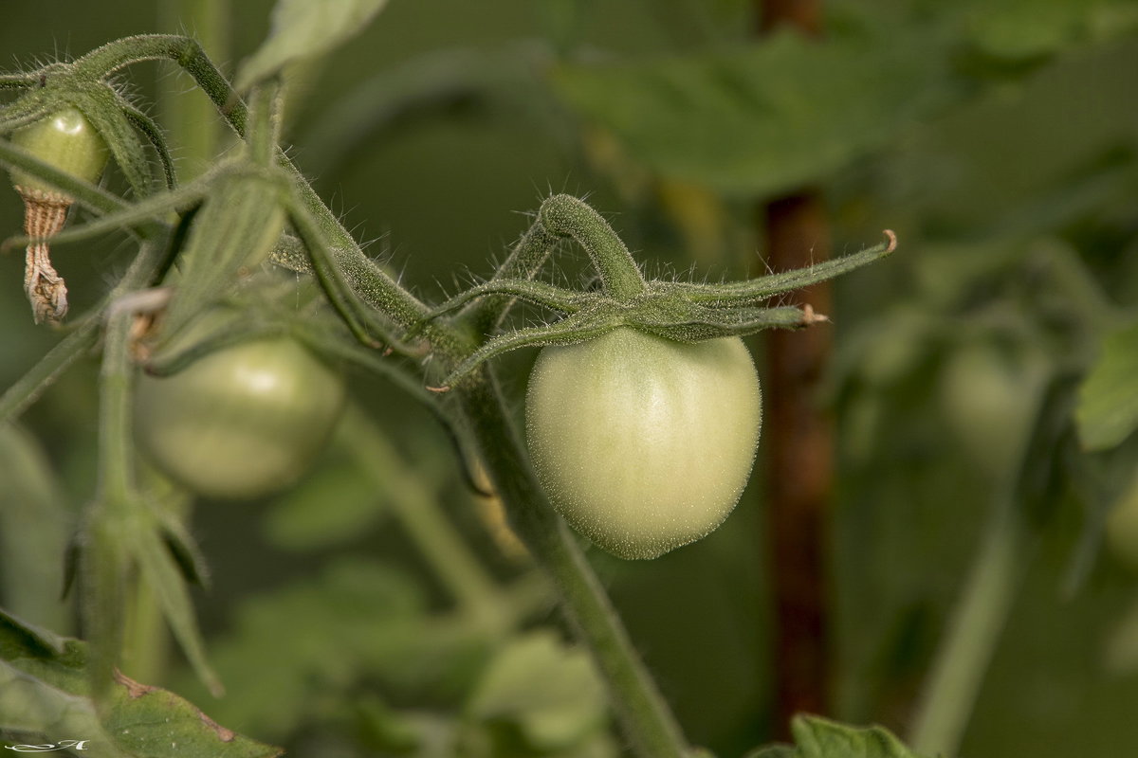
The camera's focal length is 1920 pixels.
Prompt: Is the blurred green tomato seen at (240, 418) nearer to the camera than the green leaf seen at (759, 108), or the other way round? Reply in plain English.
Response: The green leaf seen at (759, 108) and the blurred green tomato seen at (240, 418) differ in depth, and the closer of them is the blurred green tomato.

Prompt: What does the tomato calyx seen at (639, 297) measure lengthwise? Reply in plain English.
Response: The maximum extent of the tomato calyx seen at (639, 297) is roughly 5.4 centimeters.

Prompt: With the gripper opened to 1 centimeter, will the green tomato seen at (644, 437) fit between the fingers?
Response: no

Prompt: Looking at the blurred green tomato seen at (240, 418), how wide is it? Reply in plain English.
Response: From the image, the width of the blurred green tomato seen at (240, 418) is estimated at 2.9 centimeters.

